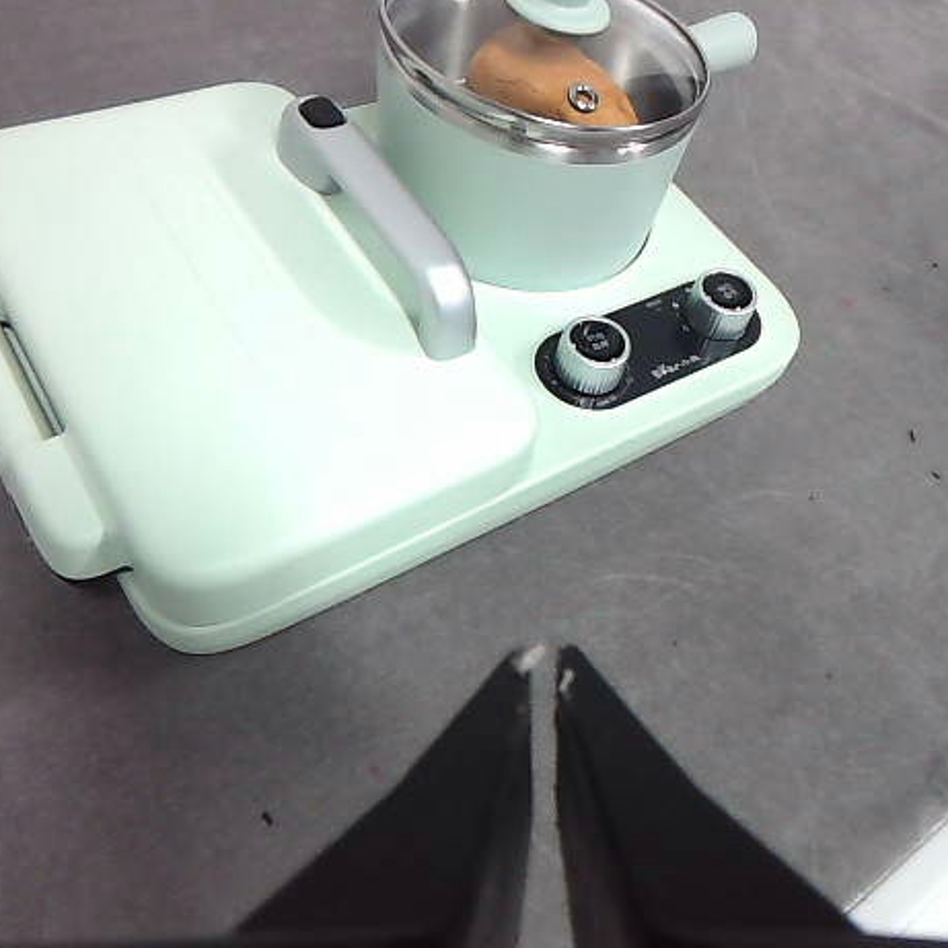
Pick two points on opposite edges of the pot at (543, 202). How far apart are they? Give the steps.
Physical size ≈ 14.9 cm
Opposite edges: (379, 126), (694, 126)
Size in the image = 694 - 379 = 315 px
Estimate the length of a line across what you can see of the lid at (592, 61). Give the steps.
Physical size ≈ 15.2 cm
Opposite edges: (393, 61), (704, 61)
Size in the image = 704 - 393 = 311 px
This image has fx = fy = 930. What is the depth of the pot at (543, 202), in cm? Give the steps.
Depth = focal length · physical size / size in the image = 930 · 14.9 / 315 = 44.0 cm
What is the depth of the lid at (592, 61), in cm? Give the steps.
Depth = focal length · physical size / size in the image = 930 · 15.2 / 311 = 45.5 cm
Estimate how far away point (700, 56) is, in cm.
45.6
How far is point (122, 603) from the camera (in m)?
0.396
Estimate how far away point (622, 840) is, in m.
0.077
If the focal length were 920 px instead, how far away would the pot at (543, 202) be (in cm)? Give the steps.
Depth = focal length · physical size / size in the image = 920 · 14.9 / 315 = 43.5 cm
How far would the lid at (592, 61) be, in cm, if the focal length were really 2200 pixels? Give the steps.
Depth = focal length · physical size / size in the image = 2200 · 15.2 / 311 = 107.5 cm
